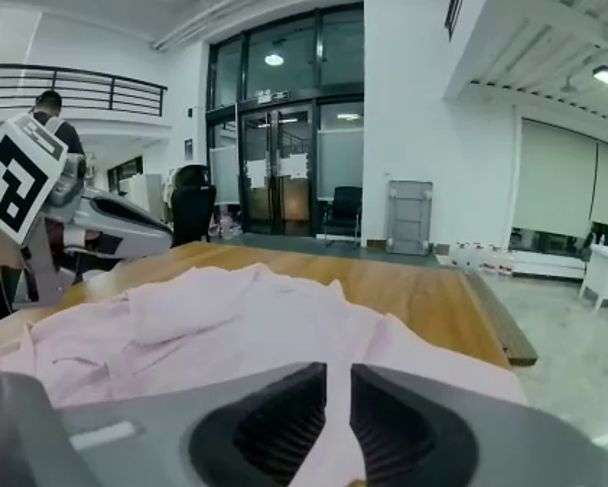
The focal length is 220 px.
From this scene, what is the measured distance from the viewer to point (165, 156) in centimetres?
491.5

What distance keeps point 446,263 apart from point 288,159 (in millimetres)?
3290

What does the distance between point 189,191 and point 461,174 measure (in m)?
3.346

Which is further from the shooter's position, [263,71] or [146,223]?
[263,71]

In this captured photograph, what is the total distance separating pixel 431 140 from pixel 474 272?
208.9 cm

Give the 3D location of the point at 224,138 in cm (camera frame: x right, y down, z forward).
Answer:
(-180.2, -233.8, 458.5)

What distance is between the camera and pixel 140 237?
19.1 cm

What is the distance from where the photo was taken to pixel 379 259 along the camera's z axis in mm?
2934

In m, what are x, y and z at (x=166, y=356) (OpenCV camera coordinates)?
(-0.183, 0.142, 0.245)

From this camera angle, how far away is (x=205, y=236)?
168.9 centimetres

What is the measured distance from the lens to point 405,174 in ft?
9.775

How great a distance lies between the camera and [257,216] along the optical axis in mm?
4605

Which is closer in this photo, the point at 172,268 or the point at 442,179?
the point at 172,268

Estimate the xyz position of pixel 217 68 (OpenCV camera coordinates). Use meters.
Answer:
(-2.107, -4.018, 4.245)

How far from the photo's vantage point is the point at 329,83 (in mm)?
3399

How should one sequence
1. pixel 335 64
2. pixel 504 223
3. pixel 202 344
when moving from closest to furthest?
pixel 202 344, pixel 504 223, pixel 335 64

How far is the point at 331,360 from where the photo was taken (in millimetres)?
237

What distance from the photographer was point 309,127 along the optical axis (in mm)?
3709

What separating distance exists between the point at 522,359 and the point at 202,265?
2.115m

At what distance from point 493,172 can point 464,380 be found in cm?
360.5

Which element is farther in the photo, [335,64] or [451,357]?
[335,64]

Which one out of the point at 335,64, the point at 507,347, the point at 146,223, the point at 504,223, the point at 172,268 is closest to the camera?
the point at 146,223

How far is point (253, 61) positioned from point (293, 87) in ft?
4.195
